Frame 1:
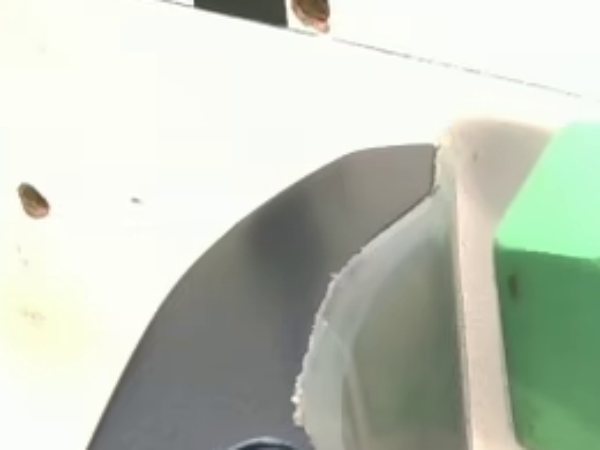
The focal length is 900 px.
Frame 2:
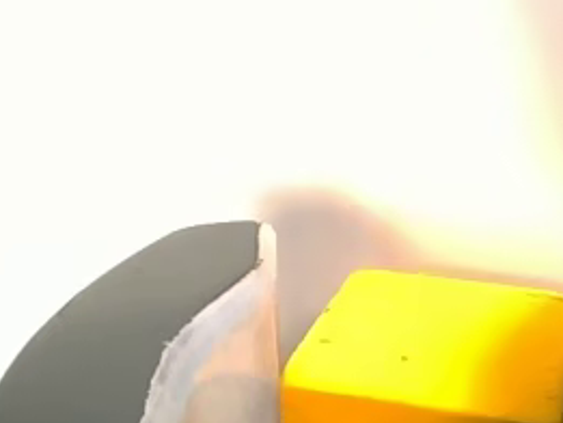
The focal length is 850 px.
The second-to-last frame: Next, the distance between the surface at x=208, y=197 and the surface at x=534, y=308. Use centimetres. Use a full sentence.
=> The real-world distance between the surface at x=208, y=197 and the surface at x=534, y=308 is approximately 10.2 centimetres.
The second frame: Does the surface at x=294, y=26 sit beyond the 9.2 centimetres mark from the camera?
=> Yes
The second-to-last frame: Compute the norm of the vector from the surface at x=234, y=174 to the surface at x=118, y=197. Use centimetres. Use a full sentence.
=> The distance separating the surface at x=234, y=174 and the surface at x=118, y=197 is roughly 3.6 centimetres.
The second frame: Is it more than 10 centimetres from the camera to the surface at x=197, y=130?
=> Yes
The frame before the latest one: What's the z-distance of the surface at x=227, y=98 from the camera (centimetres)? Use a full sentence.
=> The estimated depth of the surface at x=227, y=98 from the camera is 18.5 centimetres.
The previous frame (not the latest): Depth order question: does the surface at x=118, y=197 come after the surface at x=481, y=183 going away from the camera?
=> Yes
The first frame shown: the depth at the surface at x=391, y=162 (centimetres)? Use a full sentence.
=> From where the picture was taken, the surface at x=391, y=162 is about 10.8 centimetres away.
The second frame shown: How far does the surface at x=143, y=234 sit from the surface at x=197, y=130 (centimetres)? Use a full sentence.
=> Between the surface at x=197, y=130 and the surface at x=143, y=234, the distance is 2.9 centimetres.
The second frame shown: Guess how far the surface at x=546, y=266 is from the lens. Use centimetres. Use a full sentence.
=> The depth of the surface at x=546, y=266 is 15.3 centimetres.
